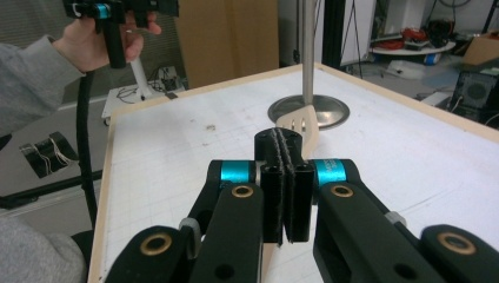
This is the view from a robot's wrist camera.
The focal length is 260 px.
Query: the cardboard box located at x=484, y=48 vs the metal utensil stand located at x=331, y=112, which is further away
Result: the cardboard box
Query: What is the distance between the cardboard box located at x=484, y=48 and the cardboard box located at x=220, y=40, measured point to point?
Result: 2.070 metres
